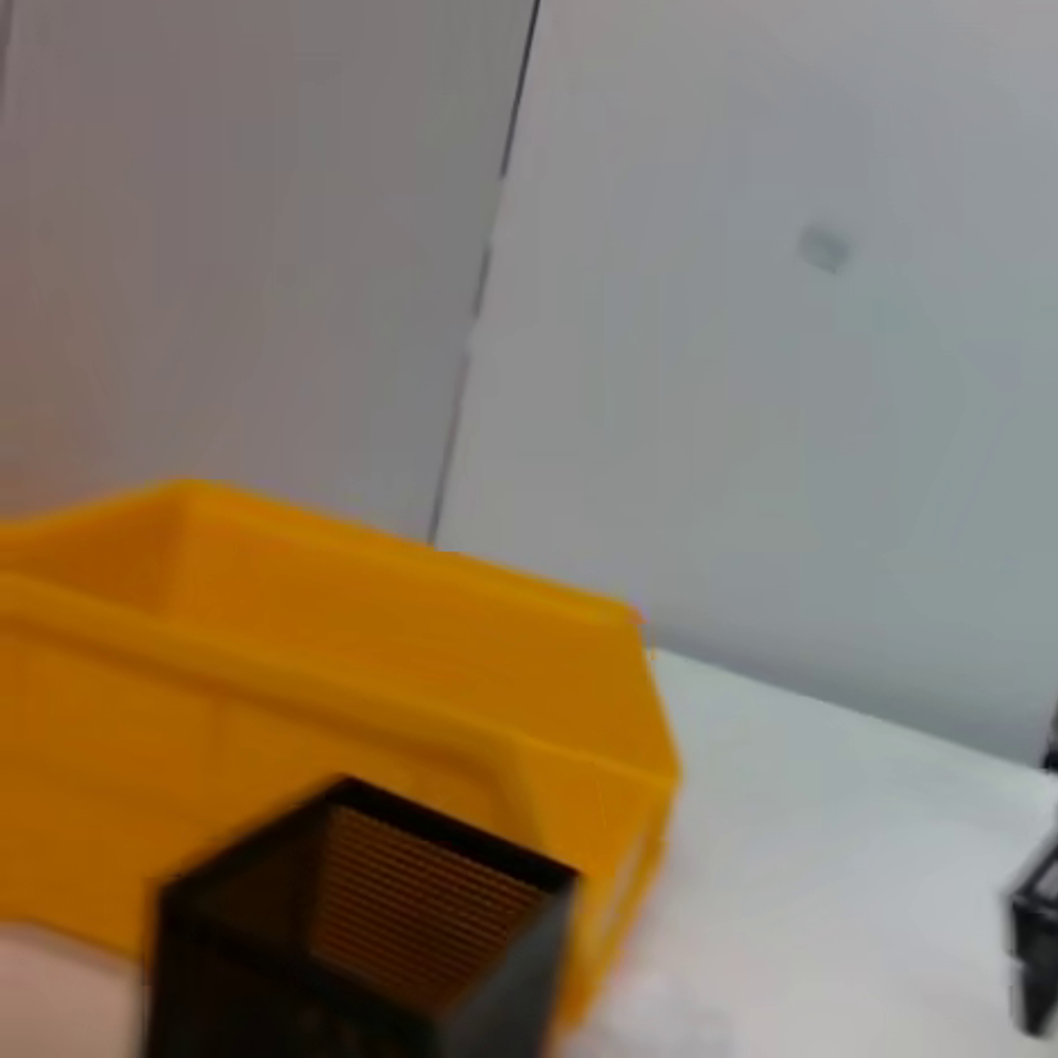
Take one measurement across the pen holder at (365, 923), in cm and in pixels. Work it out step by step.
Physical span ≈ 9.2 cm
Edges: (159, 918), (568, 918)
Span in the image = 568 - 159 = 409 px
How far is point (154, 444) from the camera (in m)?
0.563
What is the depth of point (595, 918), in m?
0.418
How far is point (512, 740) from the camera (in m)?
0.381
